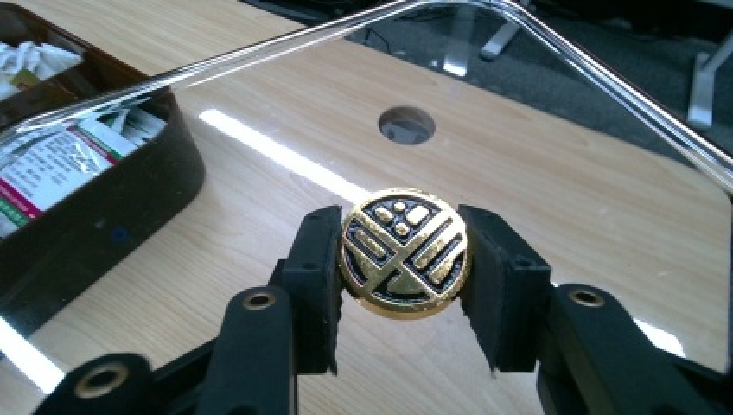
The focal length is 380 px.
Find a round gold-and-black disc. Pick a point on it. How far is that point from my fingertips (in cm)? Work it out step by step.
Where the fingertips would meet: at (395, 229), depth ≈ 11.2 cm
Round gold-and-black disc: at (403, 251), depth ≈ 8.6 cm
Forward = object depth - fingertip depth = 8.6 - 11.2 = -2.6 cm
Right of the fingertips ≈ 0.0 cm
Down from the fingertips ≈ 0.4 cm
Straight-line distance = √(forward² + right² + down²) = √((-2.6)² + 0.0² + 0.4²) = 2.6 cm
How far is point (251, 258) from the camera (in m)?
0.248
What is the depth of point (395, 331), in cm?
22.3
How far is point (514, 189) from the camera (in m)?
0.291
